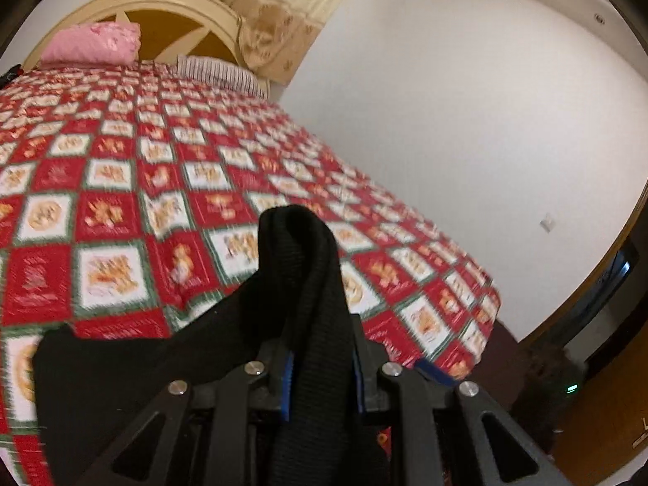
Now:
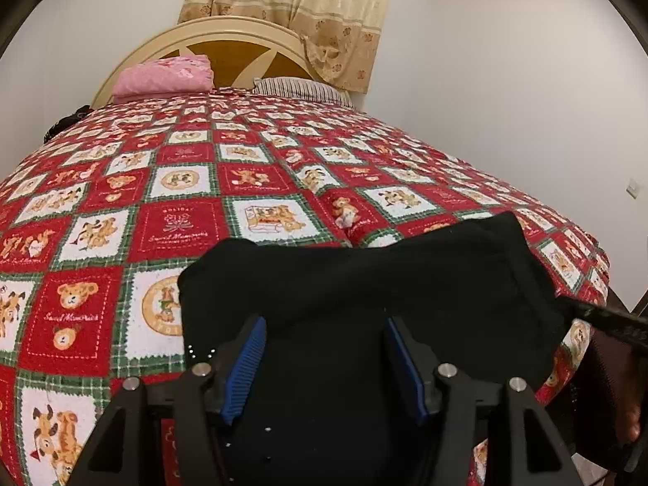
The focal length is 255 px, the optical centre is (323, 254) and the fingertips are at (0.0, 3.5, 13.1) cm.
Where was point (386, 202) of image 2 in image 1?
[228, 252]
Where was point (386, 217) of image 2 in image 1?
[219, 275]
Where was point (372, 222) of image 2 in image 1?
[202, 282]
